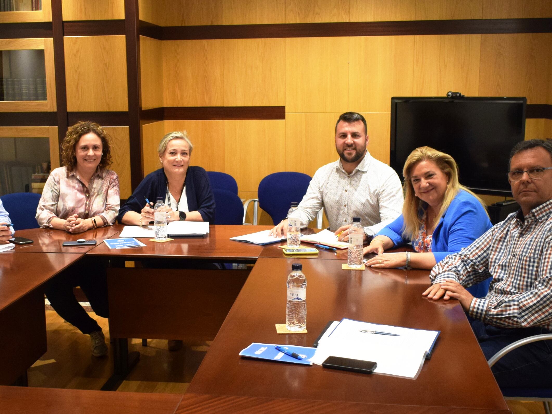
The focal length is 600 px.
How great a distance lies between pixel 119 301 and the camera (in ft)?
11.1

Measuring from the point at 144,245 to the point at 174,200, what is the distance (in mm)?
709

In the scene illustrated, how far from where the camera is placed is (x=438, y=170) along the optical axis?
2.77m

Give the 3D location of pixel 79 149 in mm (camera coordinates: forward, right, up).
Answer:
(3706, -1222, 360)

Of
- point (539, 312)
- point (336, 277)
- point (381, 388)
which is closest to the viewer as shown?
point (381, 388)

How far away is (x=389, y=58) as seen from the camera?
16.5ft

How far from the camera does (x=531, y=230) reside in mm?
2305

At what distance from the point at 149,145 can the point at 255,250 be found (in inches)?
85.3

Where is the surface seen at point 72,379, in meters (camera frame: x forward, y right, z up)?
(3.41, -1.17, -0.99)

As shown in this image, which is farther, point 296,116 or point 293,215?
point 296,116

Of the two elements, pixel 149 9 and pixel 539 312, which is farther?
pixel 149 9

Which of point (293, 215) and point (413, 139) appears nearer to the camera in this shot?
point (293, 215)

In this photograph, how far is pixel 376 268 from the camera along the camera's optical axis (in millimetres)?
2734

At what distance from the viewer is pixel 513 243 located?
92.6 inches

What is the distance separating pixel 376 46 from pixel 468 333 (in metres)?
3.55

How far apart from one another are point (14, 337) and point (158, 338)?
789 millimetres

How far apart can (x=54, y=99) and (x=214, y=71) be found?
4.48 ft

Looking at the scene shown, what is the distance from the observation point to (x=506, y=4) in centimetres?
484

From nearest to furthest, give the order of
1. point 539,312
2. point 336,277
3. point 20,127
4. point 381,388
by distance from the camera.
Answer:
1. point 381,388
2. point 539,312
3. point 336,277
4. point 20,127

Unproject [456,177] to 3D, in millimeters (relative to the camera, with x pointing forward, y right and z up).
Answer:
(2783, 827, 134)

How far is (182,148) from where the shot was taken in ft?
12.4

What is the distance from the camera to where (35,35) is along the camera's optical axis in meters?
4.65

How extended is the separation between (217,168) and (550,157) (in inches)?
138
